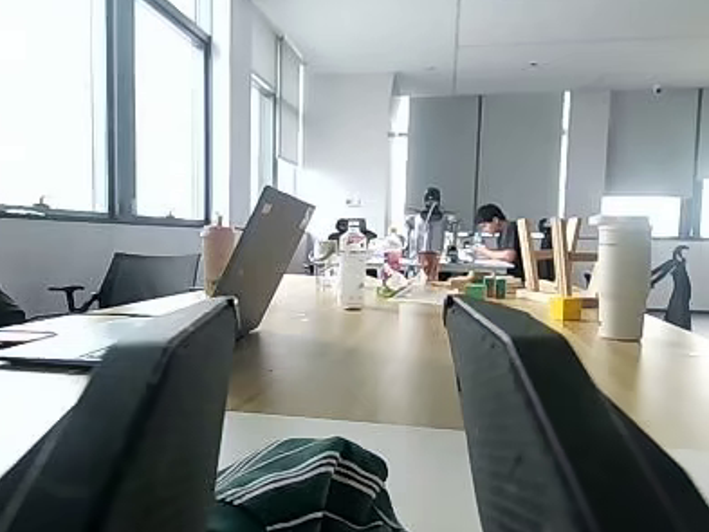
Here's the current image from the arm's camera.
Q: How far from the camera would you say the point at [480, 329] is? [cm] Roughly is fine. Return JSON.
A: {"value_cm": 8}
Q: Depth estimate for the point at [145, 383], please. [cm] Roughly is fine. Return JSON.
A: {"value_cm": 6}
Q: Tell me which of the point at [356, 464] and the point at [249, 388] is more distant from the lens. Return JSON.
A: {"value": "point at [249, 388]"}
Q: Tell me the distance between the point at [356, 464] and the point at [498, 320]. [cm] Roughly is fine. Return JSON.
A: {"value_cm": 16}
Q: What depth would a depth sensor at the camera report for the point at [323, 516]? [cm] Roughly is fine. Return JSON.
A: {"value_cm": 20}
